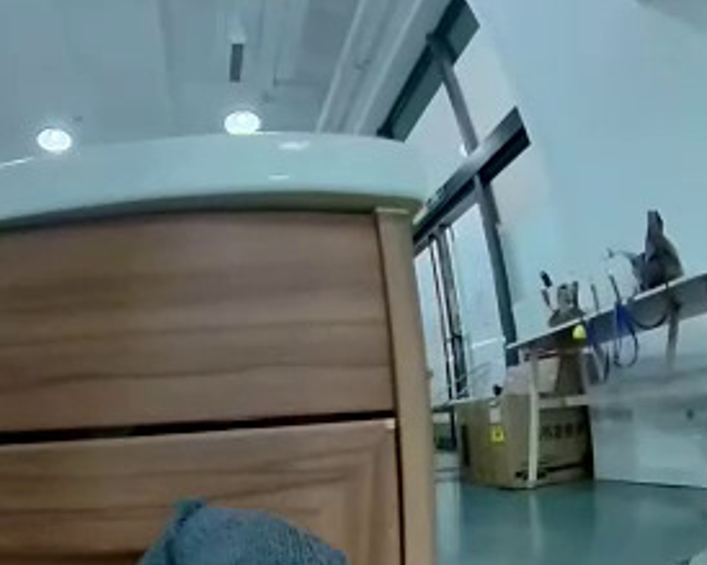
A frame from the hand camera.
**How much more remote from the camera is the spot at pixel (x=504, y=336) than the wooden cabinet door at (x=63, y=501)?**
3.35 metres behind.

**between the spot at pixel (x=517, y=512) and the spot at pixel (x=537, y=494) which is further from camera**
That's the spot at pixel (x=537, y=494).

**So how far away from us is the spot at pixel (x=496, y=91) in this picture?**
The depth is 3.66 metres.

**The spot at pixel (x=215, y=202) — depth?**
It's about 0.13 metres away.

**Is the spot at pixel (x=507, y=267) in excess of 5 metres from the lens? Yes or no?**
no

